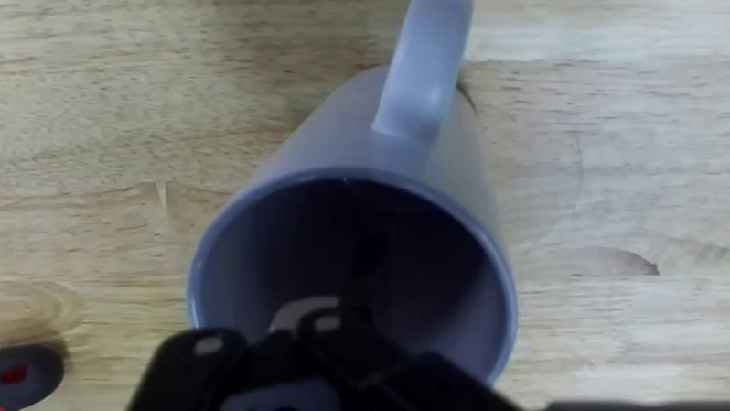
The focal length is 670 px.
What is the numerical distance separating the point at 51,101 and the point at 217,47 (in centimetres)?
7.8

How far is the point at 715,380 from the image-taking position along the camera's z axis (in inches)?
12.53

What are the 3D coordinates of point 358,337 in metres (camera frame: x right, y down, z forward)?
(-0.001, 0.022, 0.113)

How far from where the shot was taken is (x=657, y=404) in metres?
0.330

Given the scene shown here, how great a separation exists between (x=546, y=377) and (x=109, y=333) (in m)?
0.220

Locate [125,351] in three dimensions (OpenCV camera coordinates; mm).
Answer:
(-119, 73, 360)

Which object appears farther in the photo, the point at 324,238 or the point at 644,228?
the point at 644,228

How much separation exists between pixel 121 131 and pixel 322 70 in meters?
0.094

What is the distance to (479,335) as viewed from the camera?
0.191 m

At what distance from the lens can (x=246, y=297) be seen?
205 mm

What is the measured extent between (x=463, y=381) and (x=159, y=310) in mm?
278

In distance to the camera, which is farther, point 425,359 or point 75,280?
point 75,280

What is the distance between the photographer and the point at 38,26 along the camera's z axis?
28.8 cm

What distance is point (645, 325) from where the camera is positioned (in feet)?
1.017

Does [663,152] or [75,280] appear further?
[75,280]

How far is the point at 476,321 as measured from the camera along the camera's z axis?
7.76 inches

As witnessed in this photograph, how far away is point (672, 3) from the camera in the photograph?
0.243m

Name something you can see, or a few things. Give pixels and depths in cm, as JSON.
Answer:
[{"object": "cup", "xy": [426, 155], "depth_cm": 16.8}]
